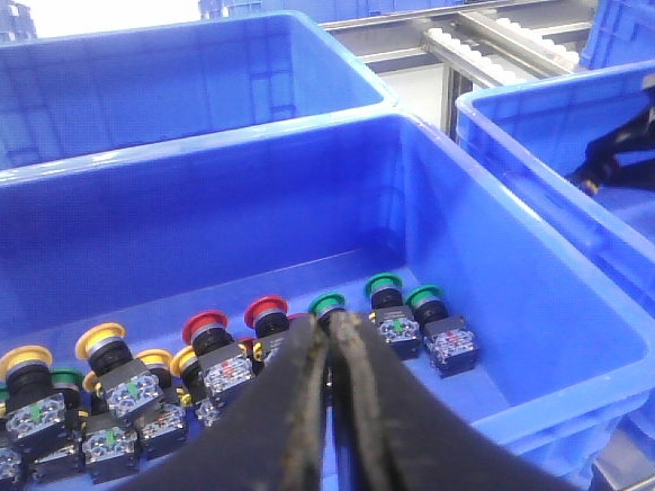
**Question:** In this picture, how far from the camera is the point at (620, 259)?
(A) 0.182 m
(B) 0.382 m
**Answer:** (B) 0.382 m

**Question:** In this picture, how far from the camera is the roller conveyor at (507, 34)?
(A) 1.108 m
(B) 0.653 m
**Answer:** (A) 1.108 m

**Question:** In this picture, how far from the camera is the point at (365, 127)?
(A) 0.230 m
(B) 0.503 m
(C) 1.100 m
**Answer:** (B) 0.503 m

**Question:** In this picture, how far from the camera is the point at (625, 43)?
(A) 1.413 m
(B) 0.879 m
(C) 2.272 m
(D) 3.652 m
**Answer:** (B) 0.879 m

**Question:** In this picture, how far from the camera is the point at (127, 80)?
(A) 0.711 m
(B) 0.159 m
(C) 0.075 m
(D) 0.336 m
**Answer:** (A) 0.711 m

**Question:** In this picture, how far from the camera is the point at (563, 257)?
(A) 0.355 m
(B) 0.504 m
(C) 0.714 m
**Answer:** (A) 0.355 m

